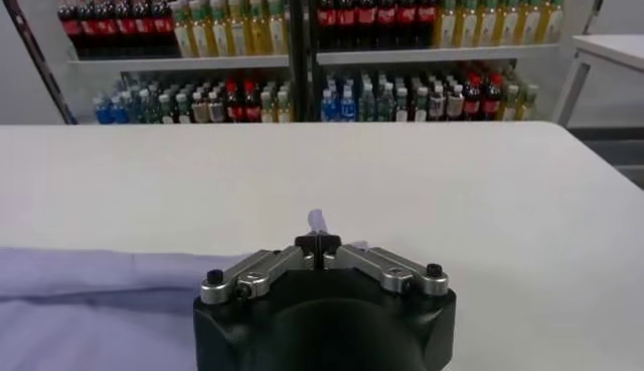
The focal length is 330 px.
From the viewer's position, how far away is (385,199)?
0.390 meters

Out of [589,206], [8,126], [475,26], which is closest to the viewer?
[589,206]

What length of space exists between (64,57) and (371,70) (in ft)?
4.090

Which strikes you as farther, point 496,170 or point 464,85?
point 464,85

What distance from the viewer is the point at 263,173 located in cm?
44.4

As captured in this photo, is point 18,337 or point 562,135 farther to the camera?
point 562,135

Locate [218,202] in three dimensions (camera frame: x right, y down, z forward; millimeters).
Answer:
(-127, 15, 397)

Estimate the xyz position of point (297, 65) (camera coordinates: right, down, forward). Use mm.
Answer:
(-102, -448, 1204)

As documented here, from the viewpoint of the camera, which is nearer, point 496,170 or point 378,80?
point 496,170

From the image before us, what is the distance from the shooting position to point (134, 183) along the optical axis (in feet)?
1.425

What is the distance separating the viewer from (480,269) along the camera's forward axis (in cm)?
30.0

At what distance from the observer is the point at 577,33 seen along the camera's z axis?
1132mm

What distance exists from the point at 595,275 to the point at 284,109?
1241mm

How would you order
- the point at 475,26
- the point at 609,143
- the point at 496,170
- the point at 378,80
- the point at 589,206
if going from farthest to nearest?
the point at 609,143, the point at 378,80, the point at 475,26, the point at 496,170, the point at 589,206

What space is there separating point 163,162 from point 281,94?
96.1 cm

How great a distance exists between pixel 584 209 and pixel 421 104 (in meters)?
1.047

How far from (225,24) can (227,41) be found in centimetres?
5.9

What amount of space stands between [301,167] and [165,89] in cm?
130.5

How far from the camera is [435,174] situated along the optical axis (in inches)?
16.81

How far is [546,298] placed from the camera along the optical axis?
0.891ft

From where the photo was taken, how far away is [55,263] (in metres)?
0.315

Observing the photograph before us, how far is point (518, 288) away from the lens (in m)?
0.281

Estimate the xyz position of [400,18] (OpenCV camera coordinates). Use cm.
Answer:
(27.2, -61.5, 120.0)
